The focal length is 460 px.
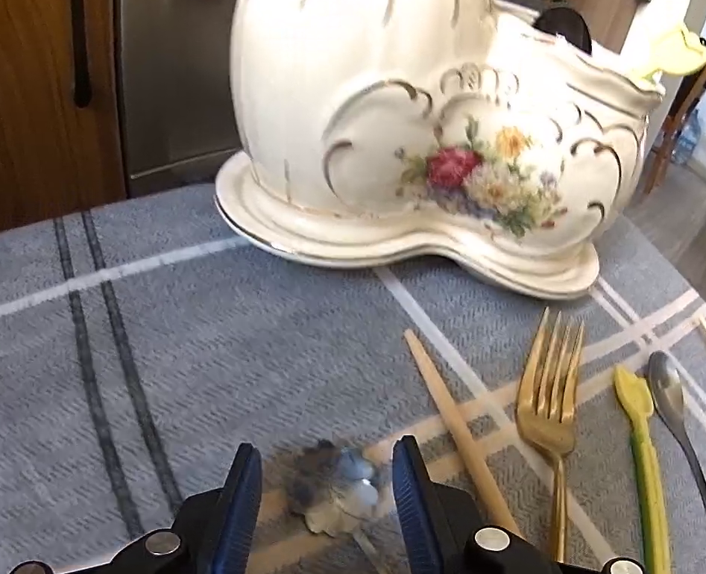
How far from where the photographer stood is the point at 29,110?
264mm

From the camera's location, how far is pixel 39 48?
239 mm

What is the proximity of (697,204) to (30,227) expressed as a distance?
2.894 metres

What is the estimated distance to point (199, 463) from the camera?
12.5cm

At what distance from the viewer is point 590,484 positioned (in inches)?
5.66

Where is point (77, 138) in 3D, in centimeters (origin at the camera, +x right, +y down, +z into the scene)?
(-21.8, -12.7, 30.9)

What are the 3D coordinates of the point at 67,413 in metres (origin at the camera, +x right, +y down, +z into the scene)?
(-0.094, 0.039, 0.125)

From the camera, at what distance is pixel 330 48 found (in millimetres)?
121

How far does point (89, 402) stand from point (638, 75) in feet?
0.808

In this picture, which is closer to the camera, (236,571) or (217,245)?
(236,571)

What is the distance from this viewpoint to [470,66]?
13.2 centimetres

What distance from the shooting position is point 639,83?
12.9cm

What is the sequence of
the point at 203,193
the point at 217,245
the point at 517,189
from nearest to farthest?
the point at 517,189, the point at 217,245, the point at 203,193

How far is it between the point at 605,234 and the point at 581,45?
0.518 ft

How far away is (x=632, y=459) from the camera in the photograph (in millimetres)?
155

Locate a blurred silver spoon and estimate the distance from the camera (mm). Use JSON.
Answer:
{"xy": [341, 491], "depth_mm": 126}

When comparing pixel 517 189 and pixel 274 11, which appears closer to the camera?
pixel 274 11

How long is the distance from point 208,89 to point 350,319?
294 millimetres
